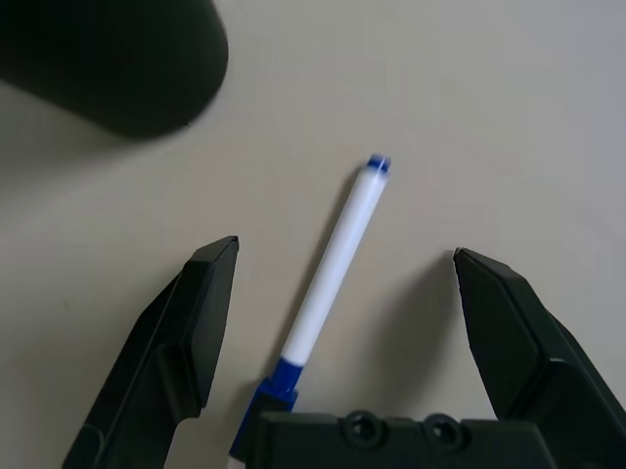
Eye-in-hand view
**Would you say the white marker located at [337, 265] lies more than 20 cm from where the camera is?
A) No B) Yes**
A) No

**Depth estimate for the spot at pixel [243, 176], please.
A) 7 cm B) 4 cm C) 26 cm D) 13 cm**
D) 13 cm

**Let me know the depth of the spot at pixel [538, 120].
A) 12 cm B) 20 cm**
A) 12 cm

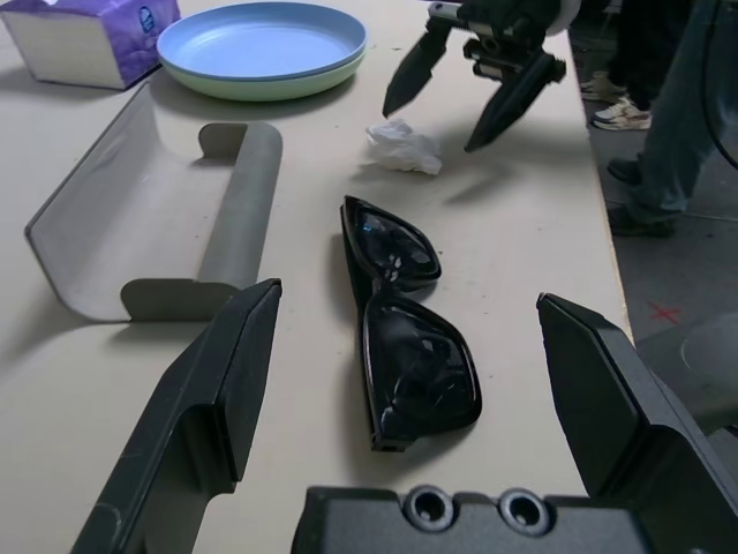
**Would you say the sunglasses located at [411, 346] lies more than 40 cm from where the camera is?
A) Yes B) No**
B) No

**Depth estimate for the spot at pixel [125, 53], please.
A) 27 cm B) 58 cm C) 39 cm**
C) 39 cm

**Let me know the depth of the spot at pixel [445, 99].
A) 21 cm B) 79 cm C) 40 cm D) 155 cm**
C) 40 cm

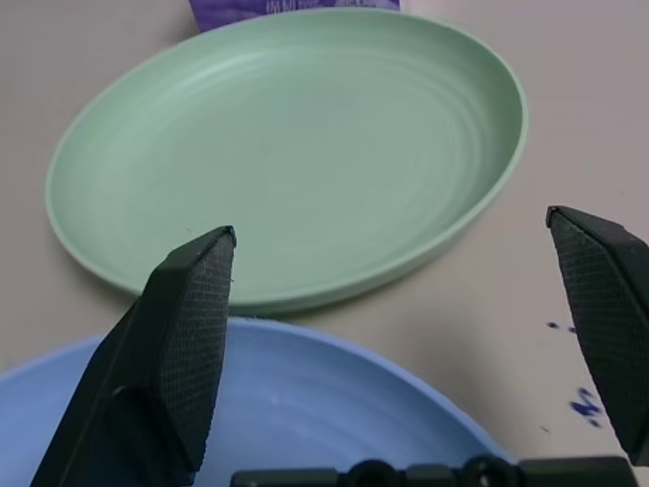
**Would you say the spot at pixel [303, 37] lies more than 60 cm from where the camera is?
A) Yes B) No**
B) No

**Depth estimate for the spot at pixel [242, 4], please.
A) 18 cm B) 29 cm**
B) 29 cm

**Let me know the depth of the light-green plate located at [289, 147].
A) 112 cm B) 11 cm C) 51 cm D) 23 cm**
D) 23 cm

